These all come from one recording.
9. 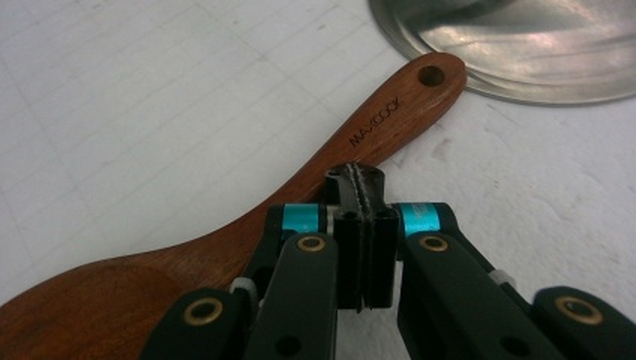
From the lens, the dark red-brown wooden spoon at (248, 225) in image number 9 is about nine centimetres away.
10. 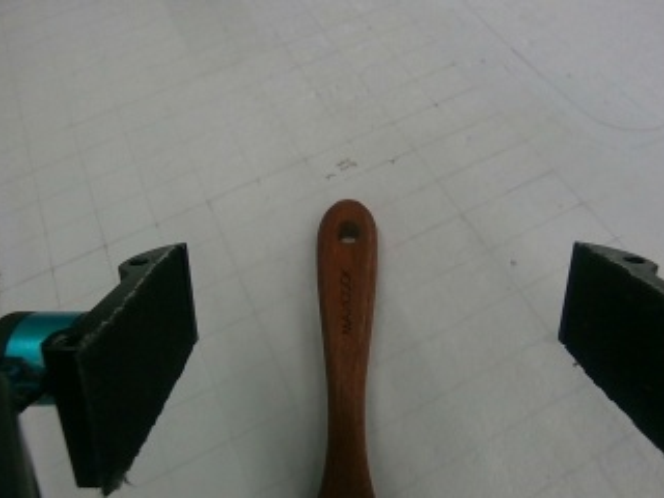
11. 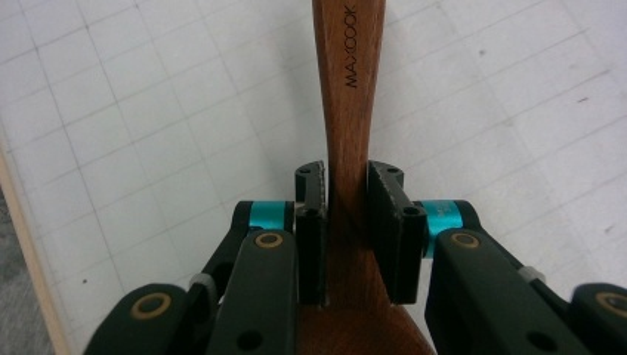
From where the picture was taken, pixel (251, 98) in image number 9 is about fourteen centimetres away.
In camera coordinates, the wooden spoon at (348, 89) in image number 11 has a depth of nine centimetres.
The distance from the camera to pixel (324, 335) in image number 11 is nine centimetres.
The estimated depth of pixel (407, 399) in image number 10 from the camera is sixteen centimetres.
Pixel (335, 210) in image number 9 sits seven centimetres from the camera.
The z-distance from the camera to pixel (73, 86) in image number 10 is twenty-four centimetres.
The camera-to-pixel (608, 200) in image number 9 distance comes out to eleven centimetres.
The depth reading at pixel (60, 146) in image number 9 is fourteen centimetres.
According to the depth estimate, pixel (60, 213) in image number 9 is twelve centimetres from the camera.
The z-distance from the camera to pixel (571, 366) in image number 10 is sixteen centimetres.
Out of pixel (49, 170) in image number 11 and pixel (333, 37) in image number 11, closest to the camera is pixel (333, 37) in image number 11.
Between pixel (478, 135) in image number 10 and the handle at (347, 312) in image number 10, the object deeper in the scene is pixel (478, 135) in image number 10.
